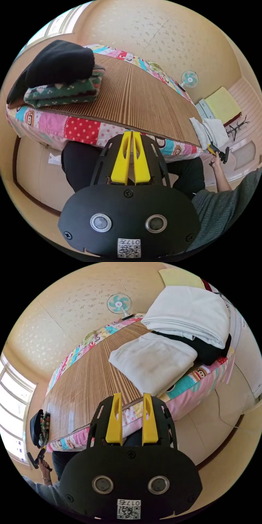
Query: Could you estimate how far the ribbed bamboo mat @ [141, 97] is from the camera in millimeters?
Result: 408
Query: Pixel [73, 182] — depth in millimeters?
Result: 159
Query: is pixel [67, 128] further away than 390 millimeters from cam
Result: no
Query: Could you estimate how far pixel [81, 145] is from the camera in millimeters?
Result: 217
Query: What is the Euclidean distance between the ribbed bamboo mat @ [141, 97] and pixel [81, 145] in millimeters?
Result: 375
Query: distance from camera to pixel [70, 149] in millimeters?
Result: 197
Query: Is pixel [154, 85] located more distant from the camera compared to pixel [177, 82]?
Result: no
